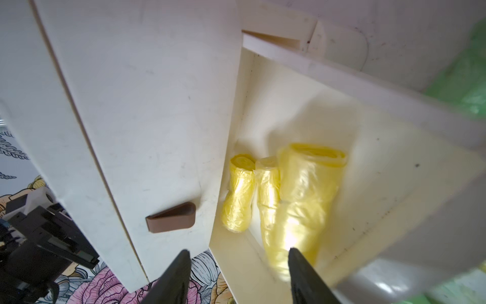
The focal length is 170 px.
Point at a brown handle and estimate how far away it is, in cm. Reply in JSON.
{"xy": [178, 217], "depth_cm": 13.8}
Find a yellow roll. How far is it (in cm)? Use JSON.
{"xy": [267, 174], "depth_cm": 14.8}
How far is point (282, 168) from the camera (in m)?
0.141
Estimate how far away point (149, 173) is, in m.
0.109
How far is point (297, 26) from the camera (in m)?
0.120
